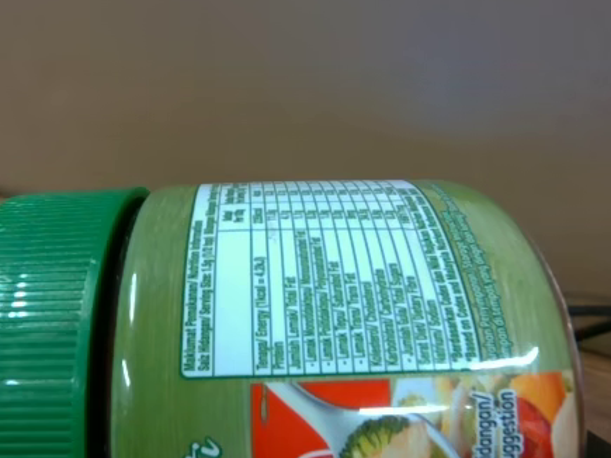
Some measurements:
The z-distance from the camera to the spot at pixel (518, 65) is 18 cm.
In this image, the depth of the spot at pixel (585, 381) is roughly 26 cm.
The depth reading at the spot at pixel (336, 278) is 7 cm.
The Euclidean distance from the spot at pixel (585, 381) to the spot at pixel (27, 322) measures 29 cm.
